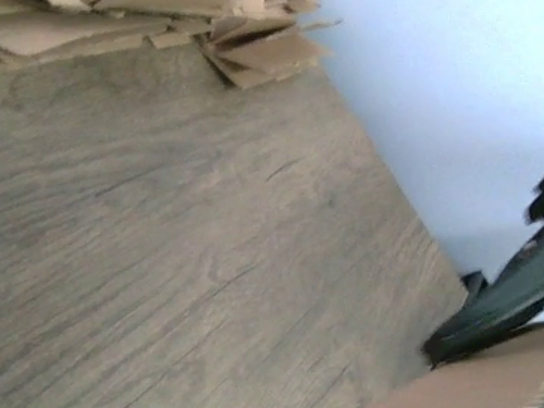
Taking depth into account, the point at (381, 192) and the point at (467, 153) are 13.1 centimetres apart.
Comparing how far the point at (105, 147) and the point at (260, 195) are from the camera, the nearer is the point at (105, 147).
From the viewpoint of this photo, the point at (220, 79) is 56.9 centimetres away.
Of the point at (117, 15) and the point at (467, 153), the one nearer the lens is the point at (117, 15).
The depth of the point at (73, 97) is 42.2 centimetres.
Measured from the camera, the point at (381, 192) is 69.9 centimetres away.
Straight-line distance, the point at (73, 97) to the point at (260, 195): 18.3 centimetres.
